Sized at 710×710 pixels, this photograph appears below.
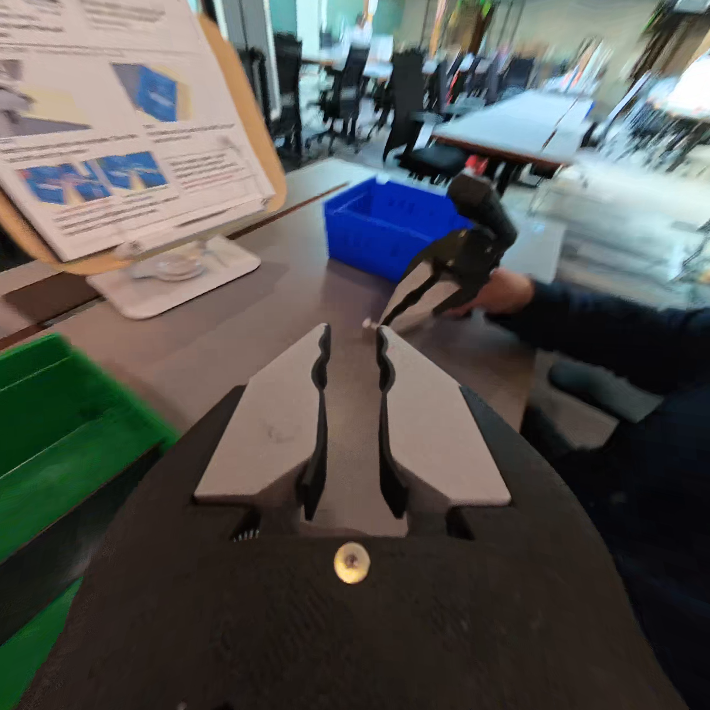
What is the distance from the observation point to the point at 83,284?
0.458 metres

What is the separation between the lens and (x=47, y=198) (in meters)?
0.284

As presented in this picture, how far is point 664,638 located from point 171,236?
599mm

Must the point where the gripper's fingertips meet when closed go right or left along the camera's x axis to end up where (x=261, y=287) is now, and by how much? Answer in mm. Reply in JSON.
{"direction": "left", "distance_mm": 155}

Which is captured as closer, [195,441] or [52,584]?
[195,441]

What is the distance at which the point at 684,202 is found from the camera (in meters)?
3.680

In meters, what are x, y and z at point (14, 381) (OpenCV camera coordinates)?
(-0.284, 0.022, 0.249)

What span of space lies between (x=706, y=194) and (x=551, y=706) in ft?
20.947

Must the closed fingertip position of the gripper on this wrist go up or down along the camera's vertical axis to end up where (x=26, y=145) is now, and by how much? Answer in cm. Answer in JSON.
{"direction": "up", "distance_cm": 17.7}

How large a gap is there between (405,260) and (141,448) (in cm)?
43.8

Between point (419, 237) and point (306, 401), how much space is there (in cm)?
42.9

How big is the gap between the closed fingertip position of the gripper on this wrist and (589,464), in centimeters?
42.1

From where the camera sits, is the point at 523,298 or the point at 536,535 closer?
the point at 536,535

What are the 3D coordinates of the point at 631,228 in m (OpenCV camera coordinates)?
(2.730, -1.247, 2.942)

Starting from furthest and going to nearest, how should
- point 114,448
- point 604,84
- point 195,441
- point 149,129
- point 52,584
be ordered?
point 604,84
point 149,129
point 114,448
point 52,584
point 195,441

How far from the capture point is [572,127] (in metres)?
2.283

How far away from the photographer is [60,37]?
28.3 centimetres

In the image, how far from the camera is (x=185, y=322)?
425 mm

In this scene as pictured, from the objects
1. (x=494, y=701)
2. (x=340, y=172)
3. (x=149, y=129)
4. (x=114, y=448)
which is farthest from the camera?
(x=340, y=172)

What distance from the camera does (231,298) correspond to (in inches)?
18.53

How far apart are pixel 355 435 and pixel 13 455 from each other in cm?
31.4

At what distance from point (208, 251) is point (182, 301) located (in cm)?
14.8

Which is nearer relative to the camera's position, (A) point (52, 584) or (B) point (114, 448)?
(A) point (52, 584)

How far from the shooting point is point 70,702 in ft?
0.122

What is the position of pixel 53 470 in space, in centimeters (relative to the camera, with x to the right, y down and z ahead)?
(-28.0, 10.7, 27.6)

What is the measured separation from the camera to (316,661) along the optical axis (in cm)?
4.0

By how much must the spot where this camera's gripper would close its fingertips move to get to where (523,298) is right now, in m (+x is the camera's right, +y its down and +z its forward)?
(0.231, -0.063, 0.254)
